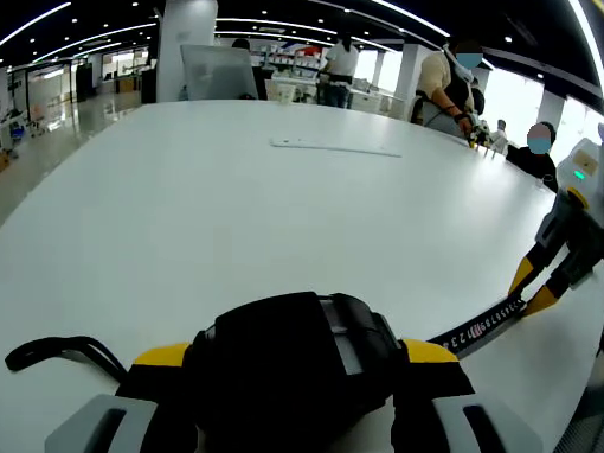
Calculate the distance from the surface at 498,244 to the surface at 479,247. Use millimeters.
Somewhere around 59 millimetres.
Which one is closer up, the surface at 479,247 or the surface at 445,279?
Pretty sure it's the surface at 445,279.
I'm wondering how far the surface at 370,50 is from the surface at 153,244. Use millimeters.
Approximately 6928 millimetres.
